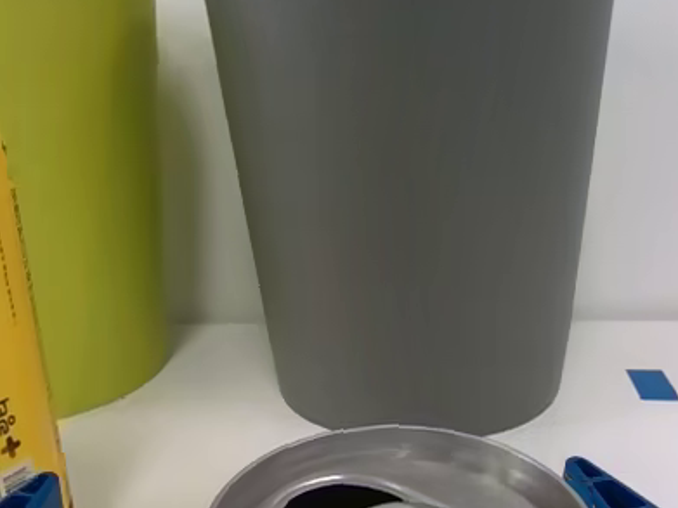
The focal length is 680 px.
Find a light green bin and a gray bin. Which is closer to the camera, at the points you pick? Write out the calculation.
Light green bin: pixel (71, 71), depth: about 32.0 cm
Gray bin: pixel (411, 125), depth: about 26.7 cm
Comparison: 26.7 < 32.0
Closer to the camera: gray bin
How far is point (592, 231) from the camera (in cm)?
45.3
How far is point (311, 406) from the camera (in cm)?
34.4
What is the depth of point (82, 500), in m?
0.29
